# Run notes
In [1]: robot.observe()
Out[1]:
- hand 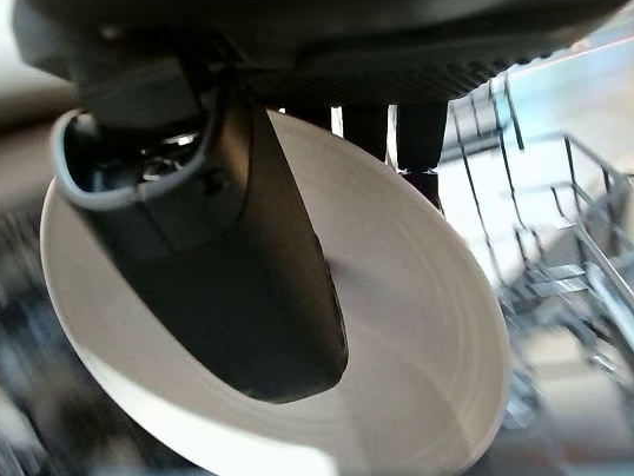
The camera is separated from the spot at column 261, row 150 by 6.2 cm.
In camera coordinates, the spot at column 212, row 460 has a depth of 17.4 cm.
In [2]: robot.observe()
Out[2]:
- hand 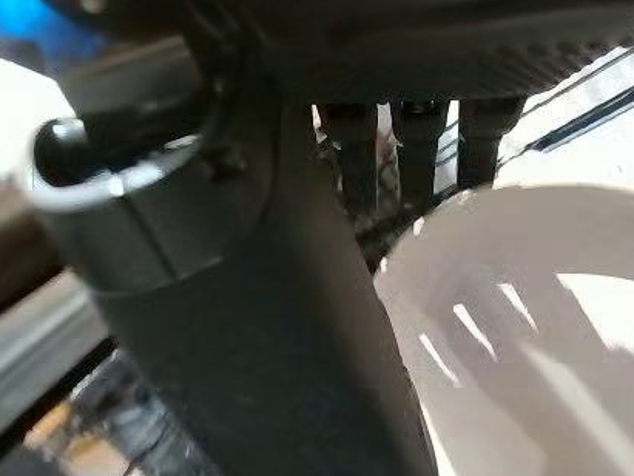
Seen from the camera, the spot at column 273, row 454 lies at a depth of 7.5 cm.
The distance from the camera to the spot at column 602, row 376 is 17.7 cm.
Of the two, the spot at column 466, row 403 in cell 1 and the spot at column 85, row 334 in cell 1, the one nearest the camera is the spot at column 466, row 403 in cell 1.
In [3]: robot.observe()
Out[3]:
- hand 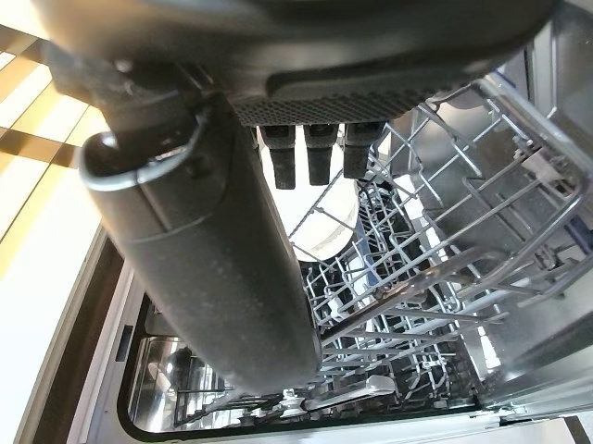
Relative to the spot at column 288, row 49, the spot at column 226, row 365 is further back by 4.2 cm.
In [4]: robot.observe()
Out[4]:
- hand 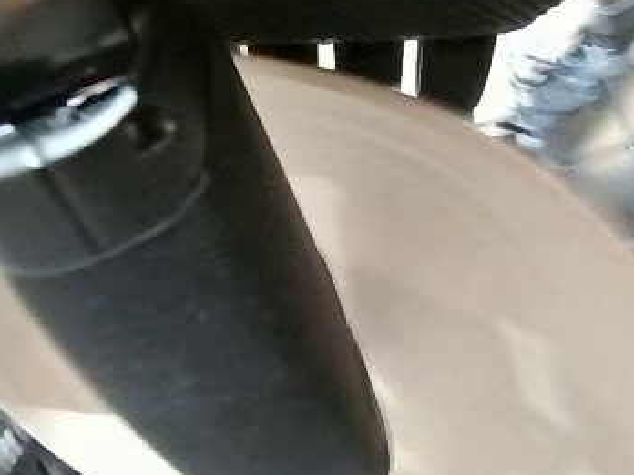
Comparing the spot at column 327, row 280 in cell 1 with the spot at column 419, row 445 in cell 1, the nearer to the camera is the spot at column 327, row 280 in cell 1.
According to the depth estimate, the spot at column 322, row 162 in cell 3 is 15.9 cm from the camera.
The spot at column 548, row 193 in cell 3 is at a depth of 19.6 cm.
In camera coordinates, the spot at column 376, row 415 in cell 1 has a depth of 15.5 cm.
